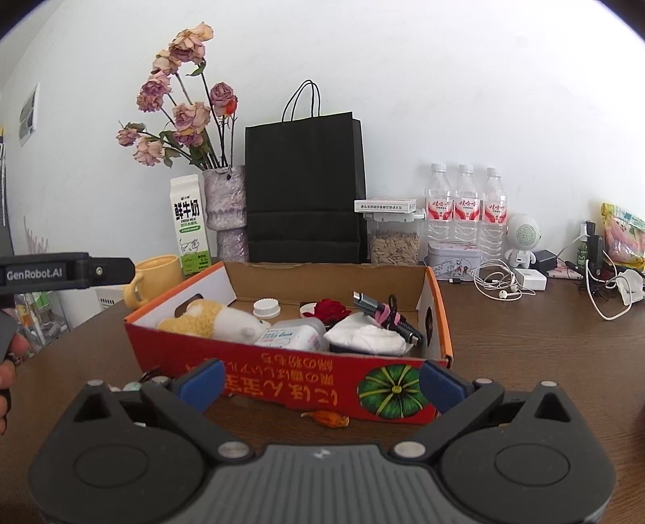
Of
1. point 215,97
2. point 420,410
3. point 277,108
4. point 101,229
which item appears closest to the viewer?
point 420,410

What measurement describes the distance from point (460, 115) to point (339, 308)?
526 mm

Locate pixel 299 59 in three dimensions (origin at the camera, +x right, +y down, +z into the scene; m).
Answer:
(-0.057, -0.571, 0.574)

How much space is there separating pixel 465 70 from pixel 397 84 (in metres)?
0.169

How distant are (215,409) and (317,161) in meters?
0.490

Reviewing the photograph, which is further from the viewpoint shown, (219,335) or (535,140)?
(535,140)

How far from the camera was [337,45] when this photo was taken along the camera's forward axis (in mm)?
537

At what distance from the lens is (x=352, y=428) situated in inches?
9.22

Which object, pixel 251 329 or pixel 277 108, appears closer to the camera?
pixel 251 329

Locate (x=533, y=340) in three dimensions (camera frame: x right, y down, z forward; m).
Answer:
(0.280, 0.066, 0.325)

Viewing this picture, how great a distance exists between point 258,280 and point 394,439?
1.098 ft

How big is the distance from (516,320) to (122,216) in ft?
3.982

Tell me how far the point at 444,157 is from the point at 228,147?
1.761ft

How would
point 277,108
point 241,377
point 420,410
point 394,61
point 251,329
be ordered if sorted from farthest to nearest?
point 277,108 > point 394,61 > point 251,329 > point 241,377 > point 420,410

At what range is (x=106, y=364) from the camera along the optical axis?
32.3 cm

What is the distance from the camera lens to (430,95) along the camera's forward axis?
53.3cm

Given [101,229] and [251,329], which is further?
[101,229]

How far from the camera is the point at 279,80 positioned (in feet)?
1.996

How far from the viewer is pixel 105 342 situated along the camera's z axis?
0.376m

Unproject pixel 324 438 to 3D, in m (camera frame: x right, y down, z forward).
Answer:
(0.001, 0.120, 0.224)

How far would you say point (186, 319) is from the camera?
1.063 feet

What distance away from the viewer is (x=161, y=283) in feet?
1.579

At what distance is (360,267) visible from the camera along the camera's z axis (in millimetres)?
423
